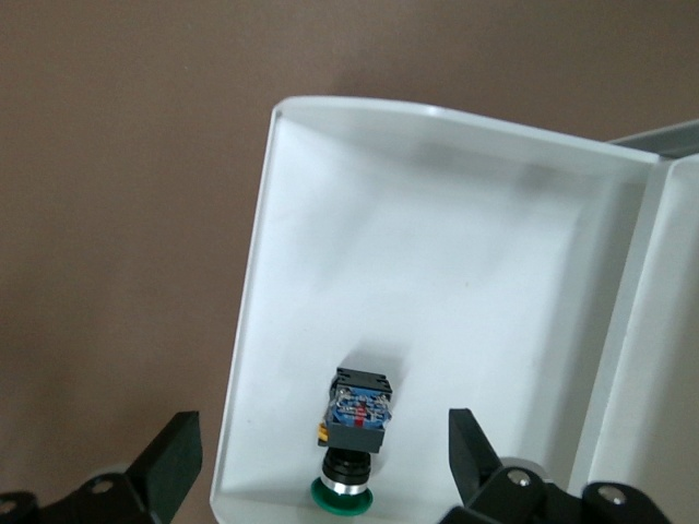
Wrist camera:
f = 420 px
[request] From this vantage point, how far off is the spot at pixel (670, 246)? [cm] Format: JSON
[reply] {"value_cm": 22.0}
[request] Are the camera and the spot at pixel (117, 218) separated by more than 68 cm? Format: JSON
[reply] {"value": false}
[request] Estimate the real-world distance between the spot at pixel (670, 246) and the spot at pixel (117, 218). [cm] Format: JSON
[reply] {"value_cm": 36.2}
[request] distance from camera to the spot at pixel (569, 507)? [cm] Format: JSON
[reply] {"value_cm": 10.0}
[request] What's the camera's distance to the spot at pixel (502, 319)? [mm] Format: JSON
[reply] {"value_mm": 282}
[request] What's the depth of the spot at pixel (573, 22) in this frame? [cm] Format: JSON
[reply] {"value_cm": 32.6}
